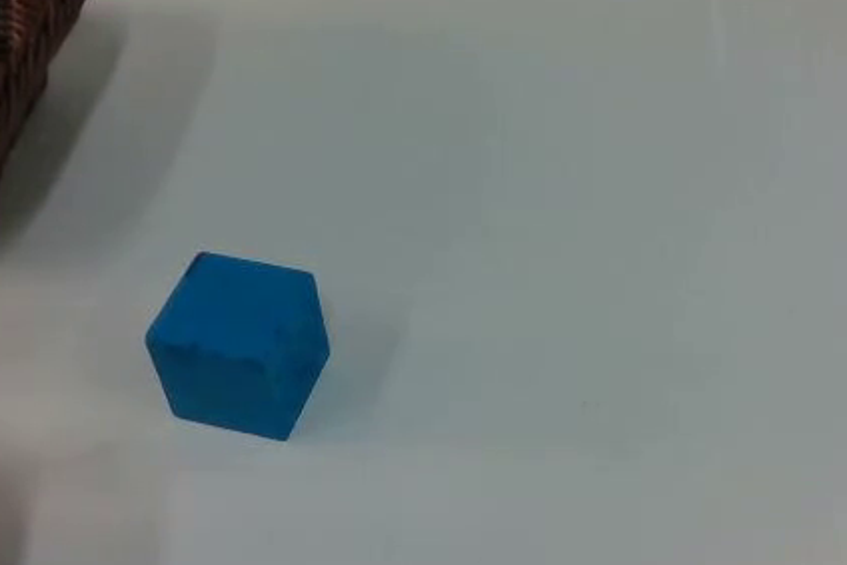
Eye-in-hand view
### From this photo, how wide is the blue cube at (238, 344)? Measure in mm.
72 mm.

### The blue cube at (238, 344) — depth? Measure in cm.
45.0 cm.

